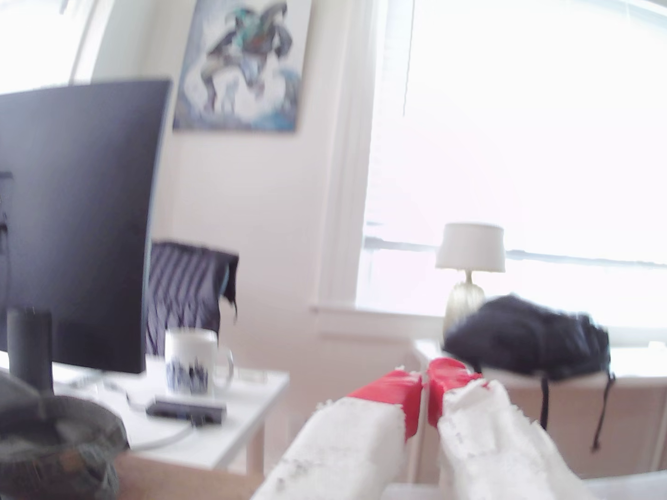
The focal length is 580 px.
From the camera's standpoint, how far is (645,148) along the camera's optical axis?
6.184ft

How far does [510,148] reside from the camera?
1.911 m

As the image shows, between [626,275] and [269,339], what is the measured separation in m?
1.314

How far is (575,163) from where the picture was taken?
6.232ft

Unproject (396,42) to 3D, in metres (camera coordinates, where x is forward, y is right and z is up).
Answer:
(1.917, 0.215, 0.746)

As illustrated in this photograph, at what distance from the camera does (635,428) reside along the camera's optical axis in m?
1.792

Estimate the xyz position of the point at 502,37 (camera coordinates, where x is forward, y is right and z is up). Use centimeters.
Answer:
(191.9, 61.6, 80.1)

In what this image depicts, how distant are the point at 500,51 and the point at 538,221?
0.643 m

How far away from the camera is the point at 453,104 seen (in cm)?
192.0

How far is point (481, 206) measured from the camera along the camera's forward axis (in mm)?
1914

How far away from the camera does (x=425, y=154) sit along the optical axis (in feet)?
6.306

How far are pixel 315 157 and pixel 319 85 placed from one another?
257 millimetres

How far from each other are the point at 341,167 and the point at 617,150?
40.75 inches

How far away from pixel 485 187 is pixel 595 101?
57.8cm

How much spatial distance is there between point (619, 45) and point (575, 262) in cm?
92.0

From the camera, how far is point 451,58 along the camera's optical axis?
6.311 feet

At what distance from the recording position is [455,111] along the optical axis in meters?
1.920

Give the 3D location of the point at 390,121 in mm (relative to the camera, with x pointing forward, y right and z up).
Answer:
(1925, 193, 442)
